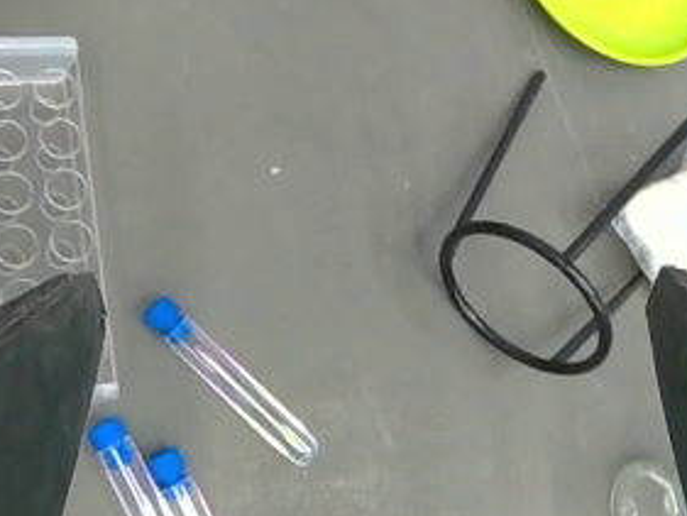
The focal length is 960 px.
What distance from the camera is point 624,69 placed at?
50.7cm

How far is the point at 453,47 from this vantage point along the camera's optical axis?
18.23 inches

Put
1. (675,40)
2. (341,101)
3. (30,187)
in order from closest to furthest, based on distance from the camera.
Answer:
(30,187)
(341,101)
(675,40)

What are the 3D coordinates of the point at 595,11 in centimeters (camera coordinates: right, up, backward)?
(13.5, 13.2, -50.0)

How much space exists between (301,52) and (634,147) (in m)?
0.19

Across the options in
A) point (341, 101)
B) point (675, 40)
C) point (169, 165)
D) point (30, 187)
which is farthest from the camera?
point (675, 40)

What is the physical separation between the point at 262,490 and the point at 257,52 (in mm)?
185

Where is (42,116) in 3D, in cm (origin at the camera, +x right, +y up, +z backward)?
(-11.8, 5.6, -37.2)

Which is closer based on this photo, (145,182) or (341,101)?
(145,182)

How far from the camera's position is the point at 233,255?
1.300ft

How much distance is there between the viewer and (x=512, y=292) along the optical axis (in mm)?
449

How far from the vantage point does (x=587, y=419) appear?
17.79 inches

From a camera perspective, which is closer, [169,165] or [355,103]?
[169,165]

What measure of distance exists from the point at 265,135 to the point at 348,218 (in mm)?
51

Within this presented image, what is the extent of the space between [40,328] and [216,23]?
0.31 m

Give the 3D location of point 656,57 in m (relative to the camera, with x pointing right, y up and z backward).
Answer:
(0.167, 0.107, -0.499)

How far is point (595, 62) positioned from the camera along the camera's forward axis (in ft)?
1.64

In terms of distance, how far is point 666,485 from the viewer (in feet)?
1.49

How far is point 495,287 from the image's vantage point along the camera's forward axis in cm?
44.6

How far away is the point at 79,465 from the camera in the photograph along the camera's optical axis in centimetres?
35.6

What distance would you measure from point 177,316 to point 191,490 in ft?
0.21

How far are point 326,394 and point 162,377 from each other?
6.9 cm
